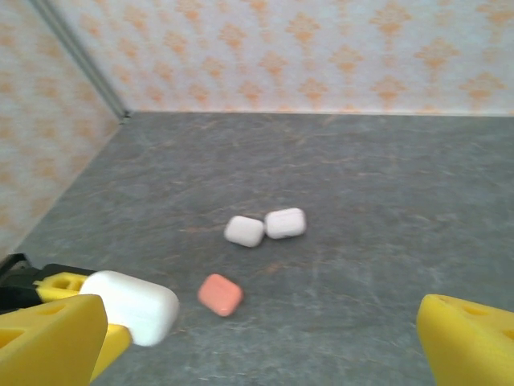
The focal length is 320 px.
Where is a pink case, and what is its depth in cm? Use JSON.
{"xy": [220, 294], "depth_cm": 42.1}
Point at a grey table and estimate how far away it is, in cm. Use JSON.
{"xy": [385, 209], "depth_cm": 45.7}
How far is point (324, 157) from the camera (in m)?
0.557
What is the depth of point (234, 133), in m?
0.673
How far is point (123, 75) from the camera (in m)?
0.811
